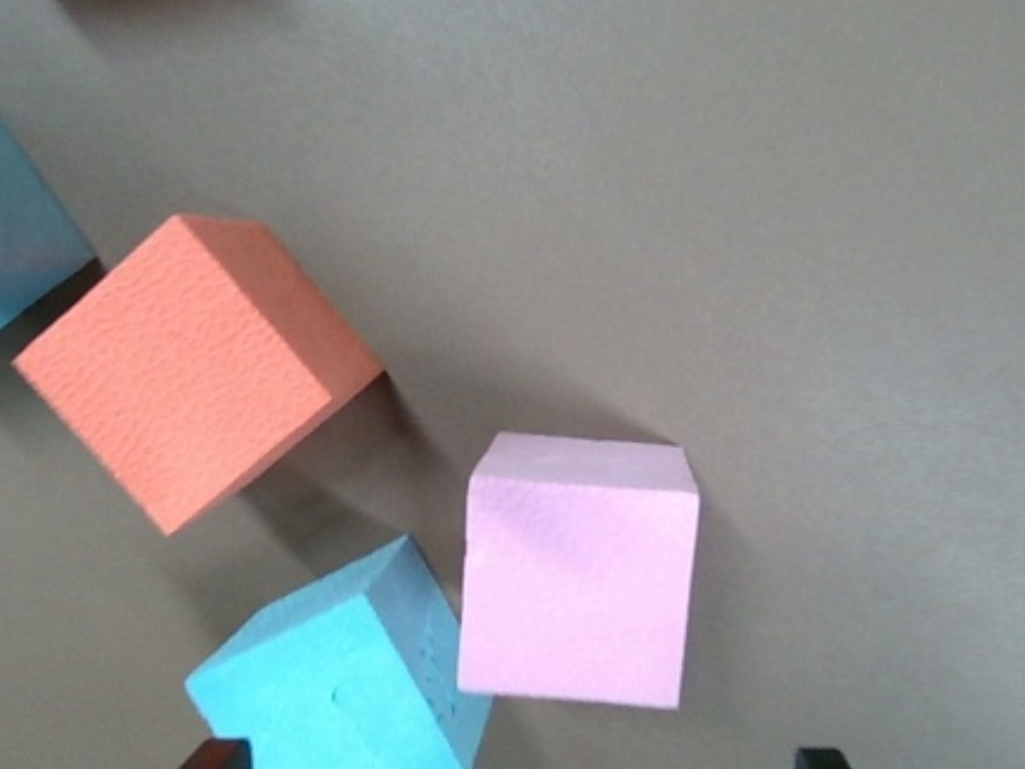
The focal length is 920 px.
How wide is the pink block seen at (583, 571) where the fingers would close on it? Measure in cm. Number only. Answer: 6.0
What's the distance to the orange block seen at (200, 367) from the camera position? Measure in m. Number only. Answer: 0.233
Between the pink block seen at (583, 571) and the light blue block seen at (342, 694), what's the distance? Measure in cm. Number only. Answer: 7.7
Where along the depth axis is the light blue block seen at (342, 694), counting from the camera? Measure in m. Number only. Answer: 0.252
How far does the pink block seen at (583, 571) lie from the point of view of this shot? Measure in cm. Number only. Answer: 23.9
